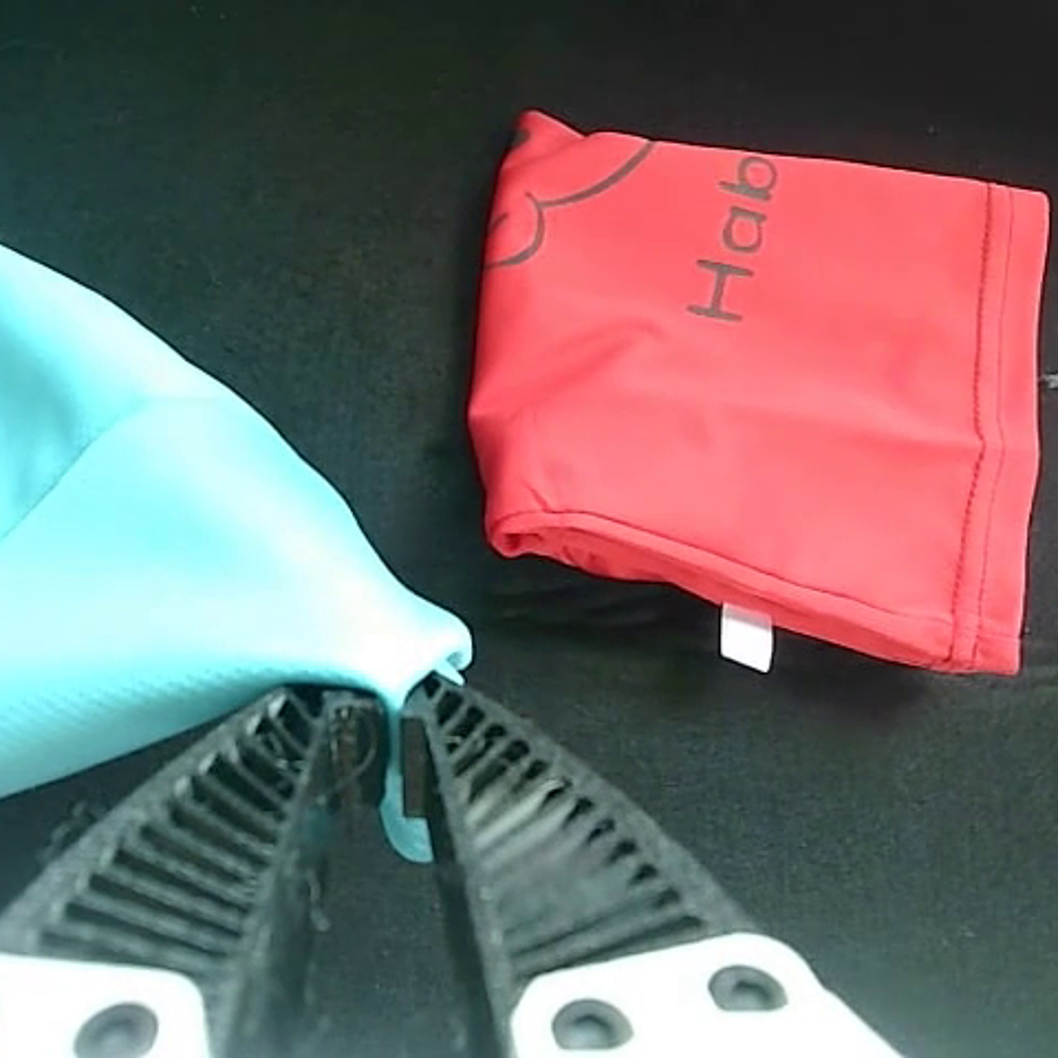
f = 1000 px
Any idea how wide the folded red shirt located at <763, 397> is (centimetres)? Approximately 15.5cm.
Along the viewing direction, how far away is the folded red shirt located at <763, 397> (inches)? Around 10.4in.
